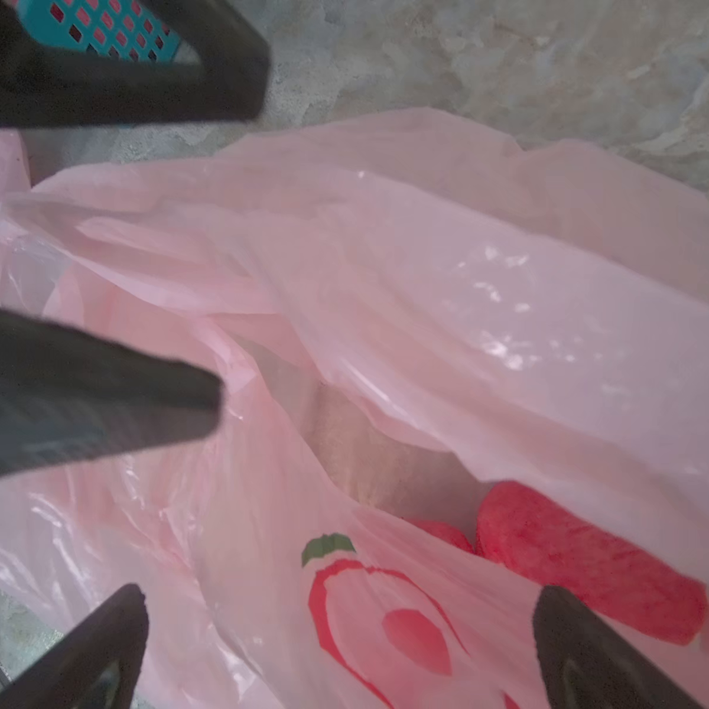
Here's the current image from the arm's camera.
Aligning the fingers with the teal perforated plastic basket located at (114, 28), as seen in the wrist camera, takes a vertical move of 16.5 centimeters up.
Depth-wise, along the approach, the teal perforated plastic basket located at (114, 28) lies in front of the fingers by 28.2 centimeters.
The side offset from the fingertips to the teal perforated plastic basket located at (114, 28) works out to 15.9 centimeters to the left.
